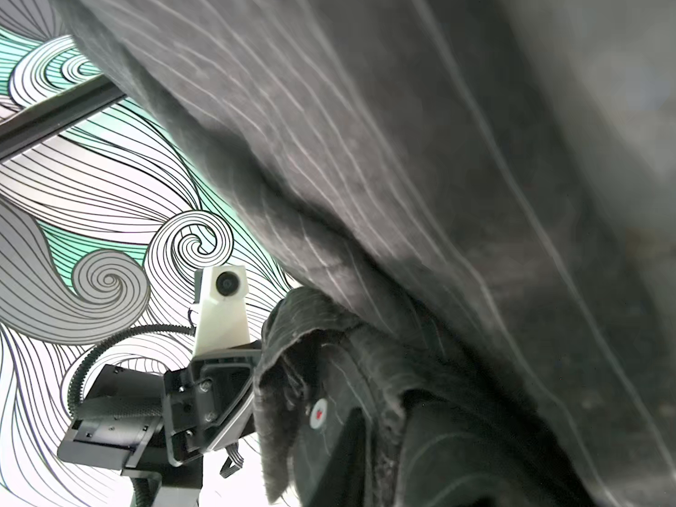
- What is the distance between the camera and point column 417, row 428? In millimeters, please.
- It's about 70 millimeters away.
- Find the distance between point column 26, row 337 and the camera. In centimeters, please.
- Roughly 57.2 centimeters.
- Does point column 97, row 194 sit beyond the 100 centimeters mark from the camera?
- No
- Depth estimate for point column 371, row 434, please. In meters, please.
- Around 0.083 meters.
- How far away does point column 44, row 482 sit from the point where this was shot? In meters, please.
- About 0.596 meters from the camera.
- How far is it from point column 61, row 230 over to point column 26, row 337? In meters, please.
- I'd say 0.165 meters.
